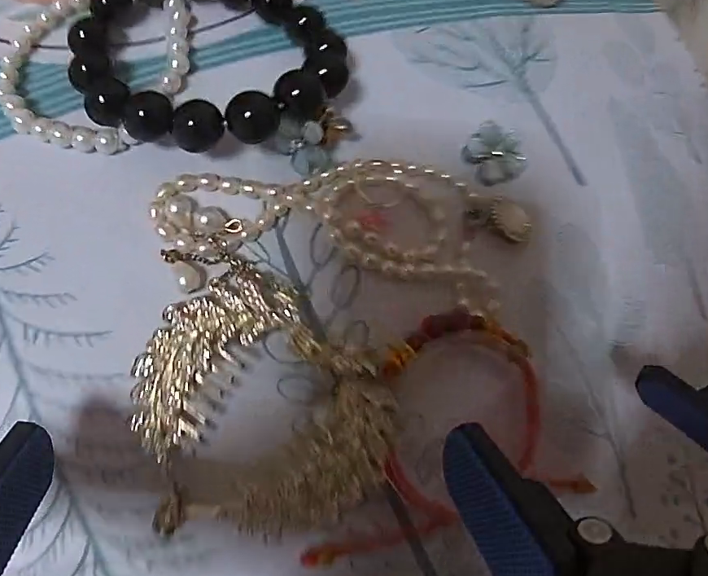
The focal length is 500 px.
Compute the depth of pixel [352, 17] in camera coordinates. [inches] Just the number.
7.1

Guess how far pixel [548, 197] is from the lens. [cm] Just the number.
18.9

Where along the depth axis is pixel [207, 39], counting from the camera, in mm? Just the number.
157

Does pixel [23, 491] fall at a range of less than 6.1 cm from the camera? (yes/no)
no

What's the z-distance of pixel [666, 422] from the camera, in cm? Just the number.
19.2

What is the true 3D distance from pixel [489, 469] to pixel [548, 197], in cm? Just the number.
12.7

